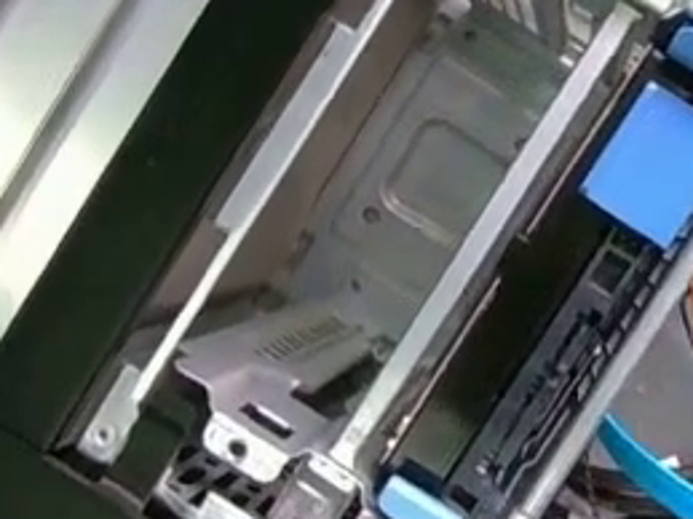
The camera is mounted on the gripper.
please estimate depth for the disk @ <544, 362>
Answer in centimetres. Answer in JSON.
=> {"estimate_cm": 21.0}
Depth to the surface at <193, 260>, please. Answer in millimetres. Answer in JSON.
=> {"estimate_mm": 208}
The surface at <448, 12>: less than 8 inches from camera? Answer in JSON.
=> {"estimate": false}
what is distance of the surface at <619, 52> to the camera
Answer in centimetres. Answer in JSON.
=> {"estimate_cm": 20.3}
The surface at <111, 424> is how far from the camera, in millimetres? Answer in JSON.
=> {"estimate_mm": 213}
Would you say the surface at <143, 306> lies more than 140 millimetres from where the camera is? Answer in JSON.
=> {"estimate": true}
